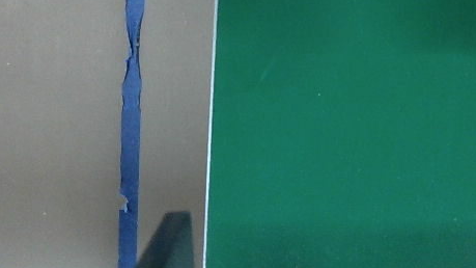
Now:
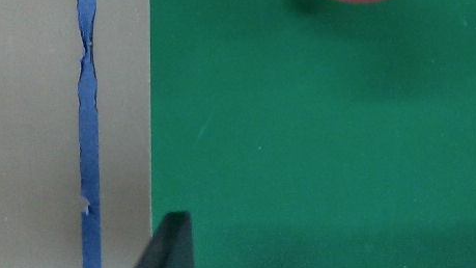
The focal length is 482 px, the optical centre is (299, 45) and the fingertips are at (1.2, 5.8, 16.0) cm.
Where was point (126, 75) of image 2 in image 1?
[169, 77]
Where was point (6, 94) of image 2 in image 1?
[50, 91]
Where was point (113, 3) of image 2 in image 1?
[161, 6]
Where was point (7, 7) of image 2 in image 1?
[56, 6]
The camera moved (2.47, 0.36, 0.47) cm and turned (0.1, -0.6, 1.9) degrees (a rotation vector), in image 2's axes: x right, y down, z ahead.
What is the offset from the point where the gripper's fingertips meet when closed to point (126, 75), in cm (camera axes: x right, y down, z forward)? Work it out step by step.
Match in image 1: (169, 77)
Lens distortion: small
With the camera's turn undone = (169, 77) rotated by (-0.1, 0.6, -1.9) degrees = (176, 82)
Parallax in x = 176 − 126 = 50 px
Pixels from centre = 176 − 299 = -123 px
Depth = (focal length × move right − pixels from centre × move ahead) ÷ parallax = (482 × 2.47 − (-123) × 0.47) ÷ 50 = (1190.54 − (-57.81)) ÷ 50 = 1248.35 ÷ 50 = 25.0 cm
Right of the camera = (x − centre x) × depth ÷ focal length = (126 − 299) × 25.0 ÷ 482 = -9.0 cm
Down from the camera = (y − centre y) × depth ÷ focal length = (75 − 45) × 25.0 ÷ 482 = 1.6 cm
From the fingertips = (right, down, depth) − fingertips = (-9.0, 1.6, 25.0) − (1.2, 5.8, 16.0) = (-10.2, -4.2, 9.0) cm
Is that point where the fingertips would close? no
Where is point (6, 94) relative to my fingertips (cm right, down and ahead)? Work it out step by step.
Match in image 1: (50, 91)
Lens distortion: small
With the camera's turn undone = (50, 91) rotated by (-0.1, 0.6, -1.9) degrees = (58, 100)
Parallax in x = 58 − 6 = 52 px
Pixels from centre = 58 − 299 = -241 px
Depth = (focal length × move right − pixels from centre × move ahead) ÷ parallax = (482 × 2.47 − (-241) × 0.47) ÷ 52 = (1190.54 − (-113.27)) ÷ 52 = 1303.81 ÷ 52 = 25.1 cm
Right of the camera = (x − centre x) × depth ÷ focal length = (6 − 299) × 25.1 ÷ 482 = -15.3 cm
Down from the camera = (y − centre y) × depth ÷ focal length = (94 − 45) × 25.1 ÷ 482 = 2.6 cm
From the fingertips = (right, down, depth) − fingertips = (-15.3, 2.6, 25.1) − (1.2, 5.8, 16.0) = (-16.5, -3.2, 9.1) cm
Is that point where the fingertips would close? no
